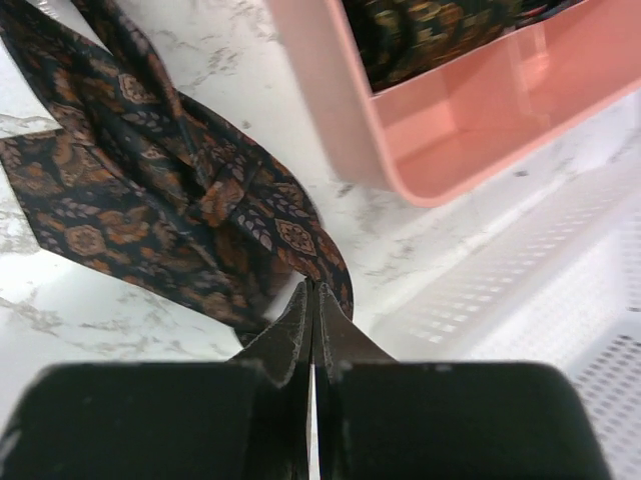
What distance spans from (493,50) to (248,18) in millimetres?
149

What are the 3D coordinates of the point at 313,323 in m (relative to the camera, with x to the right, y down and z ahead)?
(-0.001, 0.022, 0.103)

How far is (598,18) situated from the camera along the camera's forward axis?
0.905 feet

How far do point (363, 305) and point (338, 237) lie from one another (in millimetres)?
59

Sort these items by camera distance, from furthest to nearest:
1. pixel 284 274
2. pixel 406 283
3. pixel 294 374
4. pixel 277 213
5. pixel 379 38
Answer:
pixel 406 283 → pixel 284 274 → pixel 277 213 → pixel 379 38 → pixel 294 374

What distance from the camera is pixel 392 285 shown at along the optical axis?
30.7 centimetres

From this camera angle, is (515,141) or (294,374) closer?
(294,374)

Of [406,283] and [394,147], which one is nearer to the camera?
[394,147]

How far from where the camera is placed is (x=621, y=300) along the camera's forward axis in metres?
0.43

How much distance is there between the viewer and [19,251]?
0.669 ft

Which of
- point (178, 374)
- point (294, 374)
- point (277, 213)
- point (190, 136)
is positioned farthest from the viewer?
point (277, 213)

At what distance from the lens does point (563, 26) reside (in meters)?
0.30

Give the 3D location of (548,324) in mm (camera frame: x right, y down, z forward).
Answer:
(231, 84, 390)

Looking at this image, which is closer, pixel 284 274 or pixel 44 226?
pixel 44 226

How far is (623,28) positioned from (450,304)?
8.85 inches

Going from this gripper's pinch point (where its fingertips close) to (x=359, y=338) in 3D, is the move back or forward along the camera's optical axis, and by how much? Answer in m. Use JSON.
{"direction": "back", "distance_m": 0.057}

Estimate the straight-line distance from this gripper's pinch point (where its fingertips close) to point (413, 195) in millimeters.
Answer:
82

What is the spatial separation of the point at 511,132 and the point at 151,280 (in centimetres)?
24.0

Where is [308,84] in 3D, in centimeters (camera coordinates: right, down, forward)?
(-0.6, -9.3, 23.3)

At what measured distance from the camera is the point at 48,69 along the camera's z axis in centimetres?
18.9

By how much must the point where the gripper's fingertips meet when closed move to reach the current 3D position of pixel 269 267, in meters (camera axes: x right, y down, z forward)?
(-0.030, -0.004, 0.105)

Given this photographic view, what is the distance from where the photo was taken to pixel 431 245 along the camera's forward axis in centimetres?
31.5

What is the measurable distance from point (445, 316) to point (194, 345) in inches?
6.55

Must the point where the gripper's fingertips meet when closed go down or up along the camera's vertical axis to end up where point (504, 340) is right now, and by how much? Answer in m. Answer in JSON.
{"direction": "down", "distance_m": 0.074}

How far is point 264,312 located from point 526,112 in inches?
8.12

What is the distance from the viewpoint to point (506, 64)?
0.23 metres

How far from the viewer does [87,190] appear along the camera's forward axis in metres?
0.21
